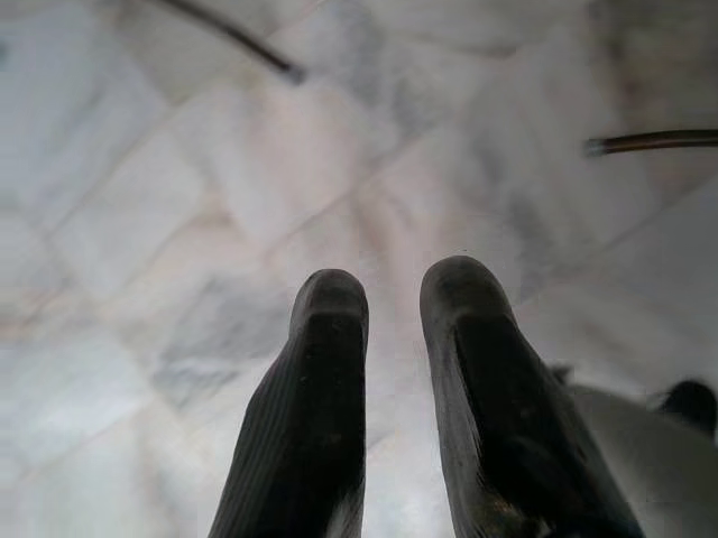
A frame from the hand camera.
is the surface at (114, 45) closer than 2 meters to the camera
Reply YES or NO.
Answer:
YES
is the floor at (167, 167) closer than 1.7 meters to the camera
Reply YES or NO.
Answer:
YES
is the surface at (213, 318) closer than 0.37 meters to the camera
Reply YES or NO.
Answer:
NO
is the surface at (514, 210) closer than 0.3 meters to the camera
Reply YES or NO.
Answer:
NO
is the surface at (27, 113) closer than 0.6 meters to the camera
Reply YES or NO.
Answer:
NO
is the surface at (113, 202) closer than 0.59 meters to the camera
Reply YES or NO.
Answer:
NO
